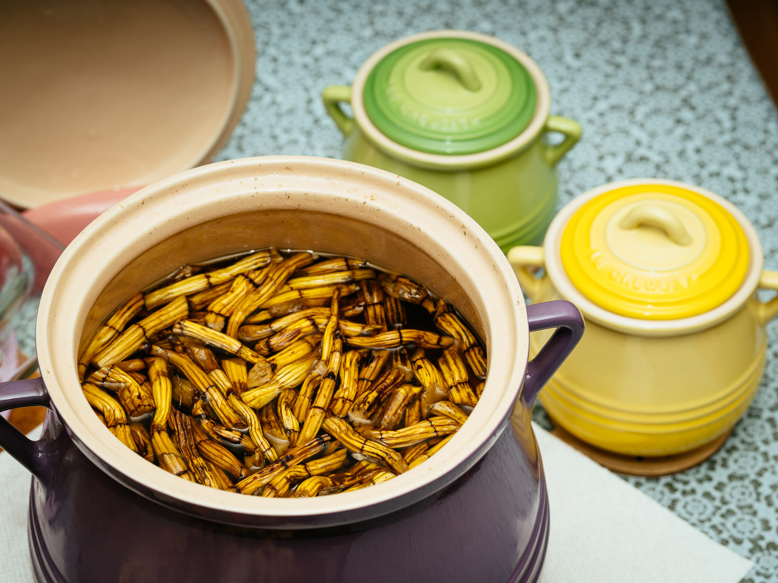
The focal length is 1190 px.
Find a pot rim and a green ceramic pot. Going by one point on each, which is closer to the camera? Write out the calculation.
Pot rim: pixel (281, 194), depth ≈ 43.9 cm
Green ceramic pot: pixel (460, 126), depth ≈ 60.2 cm
Compare the depths: 43.9 < 60.2
Answer: pot rim
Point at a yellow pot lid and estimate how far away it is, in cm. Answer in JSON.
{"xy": [655, 251], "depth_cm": 54.8}
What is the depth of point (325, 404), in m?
0.44
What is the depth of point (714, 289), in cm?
53.7
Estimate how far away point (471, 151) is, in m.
0.60
